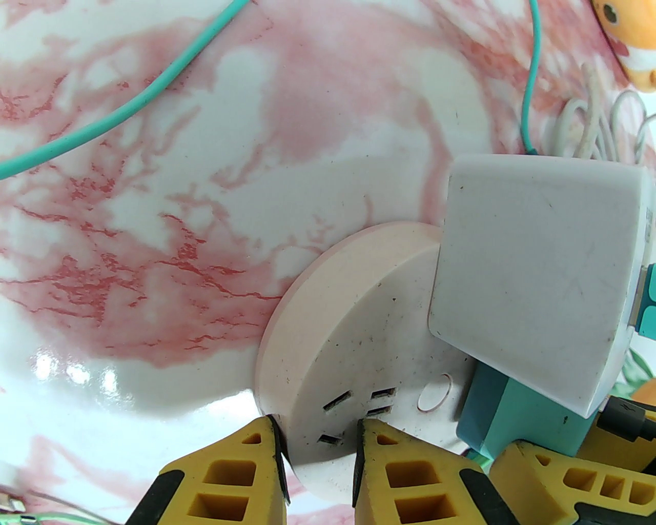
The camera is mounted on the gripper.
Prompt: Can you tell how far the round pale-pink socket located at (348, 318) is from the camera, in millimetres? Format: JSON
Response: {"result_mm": 77}

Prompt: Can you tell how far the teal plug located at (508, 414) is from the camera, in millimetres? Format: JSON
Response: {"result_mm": 84}

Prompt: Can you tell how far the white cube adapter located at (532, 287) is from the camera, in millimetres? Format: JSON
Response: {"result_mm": 59}

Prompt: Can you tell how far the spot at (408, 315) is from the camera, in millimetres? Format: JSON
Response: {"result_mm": 84}

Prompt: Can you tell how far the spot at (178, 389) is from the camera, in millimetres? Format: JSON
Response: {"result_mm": 93}

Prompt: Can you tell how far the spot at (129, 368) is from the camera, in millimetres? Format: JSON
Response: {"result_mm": 85}

